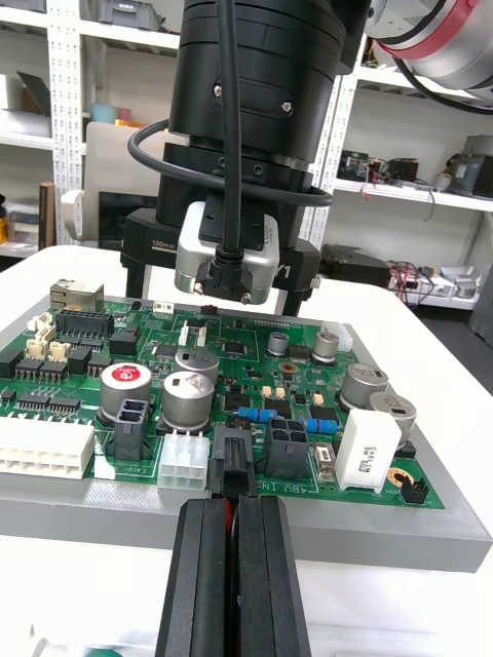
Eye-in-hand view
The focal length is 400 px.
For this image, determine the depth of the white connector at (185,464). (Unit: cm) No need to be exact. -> about 11 cm
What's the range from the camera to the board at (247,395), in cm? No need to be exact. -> about 16 cm
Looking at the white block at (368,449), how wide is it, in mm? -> about 15 mm
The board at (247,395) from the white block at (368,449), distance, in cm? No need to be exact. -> about 6 cm
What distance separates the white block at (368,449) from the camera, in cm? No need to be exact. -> about 11 cm
